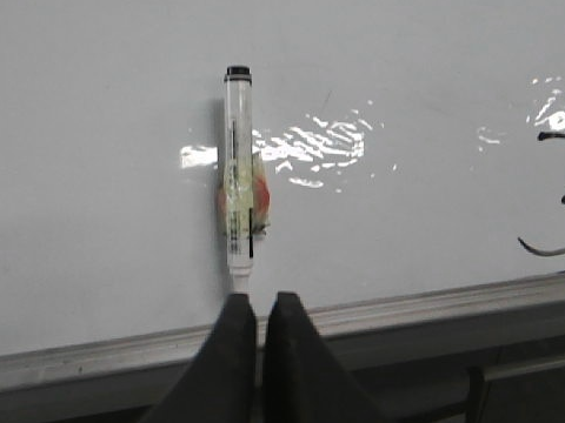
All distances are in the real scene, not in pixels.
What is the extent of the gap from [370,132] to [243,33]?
0.318 ft

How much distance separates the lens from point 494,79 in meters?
0.37

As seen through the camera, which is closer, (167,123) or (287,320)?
(287,320)

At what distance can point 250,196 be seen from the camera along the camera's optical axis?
1.031 ft

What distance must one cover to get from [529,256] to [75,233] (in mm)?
277

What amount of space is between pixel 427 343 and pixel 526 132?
0.15 m

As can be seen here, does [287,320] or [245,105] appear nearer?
[287,320]

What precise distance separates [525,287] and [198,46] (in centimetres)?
25.3

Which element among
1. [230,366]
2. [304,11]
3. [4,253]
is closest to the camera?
[230,366]

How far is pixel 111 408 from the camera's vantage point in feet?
1.15

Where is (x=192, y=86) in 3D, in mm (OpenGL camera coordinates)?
(-52, 72, -327)

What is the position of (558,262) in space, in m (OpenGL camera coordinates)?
(0.177, -0.032, -0.385)

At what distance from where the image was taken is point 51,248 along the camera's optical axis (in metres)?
0.31

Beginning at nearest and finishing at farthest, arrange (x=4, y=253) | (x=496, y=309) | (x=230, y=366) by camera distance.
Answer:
(x=230, y=366), (x=4, y=253), (x=496, y=309)

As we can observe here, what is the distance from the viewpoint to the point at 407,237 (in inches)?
14.22

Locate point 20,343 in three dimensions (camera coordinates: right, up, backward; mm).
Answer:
(-139, -70, -312)

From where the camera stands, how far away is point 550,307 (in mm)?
387

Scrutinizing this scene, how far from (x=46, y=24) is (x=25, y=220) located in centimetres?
10.8

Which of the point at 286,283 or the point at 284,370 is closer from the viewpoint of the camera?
the point at 284,370

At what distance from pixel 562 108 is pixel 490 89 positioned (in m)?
0.05

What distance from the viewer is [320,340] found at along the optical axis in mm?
94

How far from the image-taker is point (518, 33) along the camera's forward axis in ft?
1.22

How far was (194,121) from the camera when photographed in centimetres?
32.8
